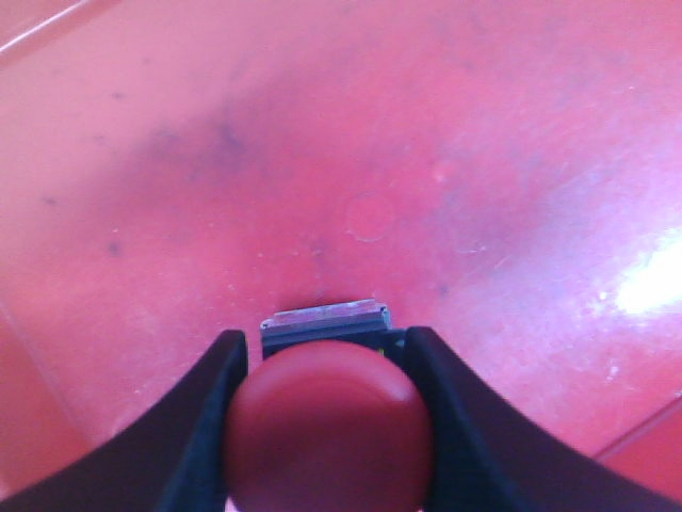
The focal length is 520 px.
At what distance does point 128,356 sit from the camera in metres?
0.18

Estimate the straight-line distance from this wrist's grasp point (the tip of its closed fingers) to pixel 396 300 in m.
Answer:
0.07

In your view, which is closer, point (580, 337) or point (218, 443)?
point (218, 443)

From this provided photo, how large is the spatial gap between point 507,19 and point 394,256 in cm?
9.3

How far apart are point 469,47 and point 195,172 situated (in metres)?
0.10

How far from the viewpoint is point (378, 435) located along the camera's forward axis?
93mm

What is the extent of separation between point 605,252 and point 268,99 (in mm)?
127

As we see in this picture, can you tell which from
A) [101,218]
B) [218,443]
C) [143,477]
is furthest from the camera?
[101,218]

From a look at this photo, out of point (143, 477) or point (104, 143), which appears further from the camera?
point (104, 143)

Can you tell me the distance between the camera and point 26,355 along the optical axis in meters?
0.18

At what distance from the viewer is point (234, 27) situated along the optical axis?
186 mm

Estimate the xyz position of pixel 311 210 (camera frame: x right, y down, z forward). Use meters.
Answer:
(-0.006, -0.009, 0.184)

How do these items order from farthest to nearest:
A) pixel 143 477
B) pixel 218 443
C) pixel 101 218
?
pixel 101 218 → pixel 218 443 → pixel 143 477

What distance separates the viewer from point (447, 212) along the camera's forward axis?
184 millimetres

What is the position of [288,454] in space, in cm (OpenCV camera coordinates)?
(-0.7, 3.8, 9.2)

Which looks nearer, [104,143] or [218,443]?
[218,443]

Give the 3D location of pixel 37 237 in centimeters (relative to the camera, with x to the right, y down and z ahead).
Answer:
(-10.0, 0.0, 18.2)

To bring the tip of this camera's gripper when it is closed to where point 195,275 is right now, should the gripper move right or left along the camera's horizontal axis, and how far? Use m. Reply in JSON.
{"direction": "left", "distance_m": 0.047}

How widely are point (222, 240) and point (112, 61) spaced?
72mm

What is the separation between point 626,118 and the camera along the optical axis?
18.6 cm

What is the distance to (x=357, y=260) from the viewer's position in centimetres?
18.3

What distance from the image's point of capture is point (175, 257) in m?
0.18

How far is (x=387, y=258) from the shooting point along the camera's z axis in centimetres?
18.3

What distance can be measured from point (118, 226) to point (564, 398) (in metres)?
0.16

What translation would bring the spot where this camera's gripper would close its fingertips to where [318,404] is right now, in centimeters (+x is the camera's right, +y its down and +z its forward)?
(-0.2, 0.0, -2.7)

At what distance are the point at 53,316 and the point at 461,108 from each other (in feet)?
0.52

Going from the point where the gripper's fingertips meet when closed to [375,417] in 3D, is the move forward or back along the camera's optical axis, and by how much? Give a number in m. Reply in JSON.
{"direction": "back", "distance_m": 0.027}
